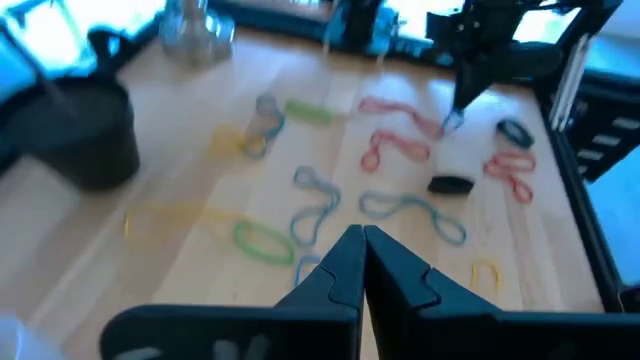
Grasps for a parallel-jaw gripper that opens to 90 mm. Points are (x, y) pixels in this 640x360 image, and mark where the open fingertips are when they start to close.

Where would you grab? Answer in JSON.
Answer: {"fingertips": [[439, 172], [457, 204]]}

